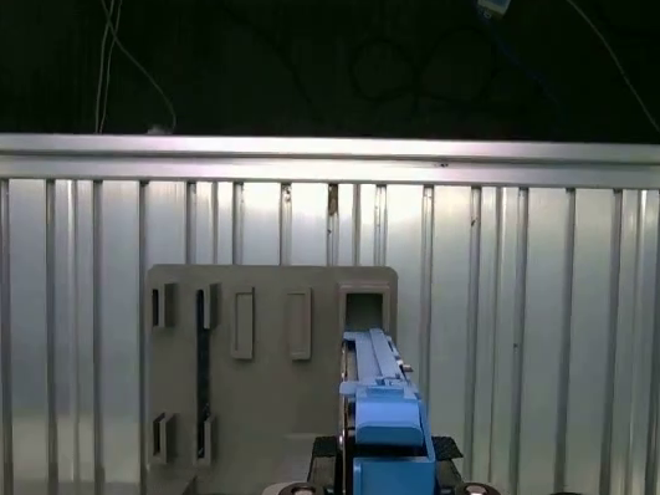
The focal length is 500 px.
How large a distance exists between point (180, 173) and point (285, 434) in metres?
0.236

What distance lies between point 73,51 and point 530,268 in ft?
4.246

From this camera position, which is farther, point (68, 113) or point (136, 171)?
point (68, 113)

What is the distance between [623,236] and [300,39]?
3.368 feet

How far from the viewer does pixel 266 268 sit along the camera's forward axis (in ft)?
1.342

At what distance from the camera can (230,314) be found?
405 mm

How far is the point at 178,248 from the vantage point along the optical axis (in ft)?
1.381

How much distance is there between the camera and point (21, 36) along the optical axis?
128.6 cm

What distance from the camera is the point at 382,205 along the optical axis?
419mm

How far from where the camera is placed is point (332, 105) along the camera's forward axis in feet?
4.061

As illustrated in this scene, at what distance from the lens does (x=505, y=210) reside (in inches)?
16.15

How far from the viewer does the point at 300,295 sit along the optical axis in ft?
1.313

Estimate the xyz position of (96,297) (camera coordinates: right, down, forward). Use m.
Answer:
(-0.199, 0.043, 0.425)

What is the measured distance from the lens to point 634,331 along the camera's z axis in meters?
0.406

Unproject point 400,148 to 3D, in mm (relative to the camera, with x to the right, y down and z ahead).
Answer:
(59, -82, 413)

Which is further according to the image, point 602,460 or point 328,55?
point 328,55

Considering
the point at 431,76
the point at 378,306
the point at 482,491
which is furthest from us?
the point at 431,76

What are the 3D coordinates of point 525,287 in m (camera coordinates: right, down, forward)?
(0.165, 0.034, 0.410)

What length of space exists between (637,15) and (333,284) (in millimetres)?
1251

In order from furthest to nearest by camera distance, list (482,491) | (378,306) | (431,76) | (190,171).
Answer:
1. (431,76)
2. (190,171)
3. (378,306)
4. (482,491)

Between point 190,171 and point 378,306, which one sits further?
point 190,171

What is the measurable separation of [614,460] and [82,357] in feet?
1.530

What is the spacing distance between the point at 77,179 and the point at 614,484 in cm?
52.9
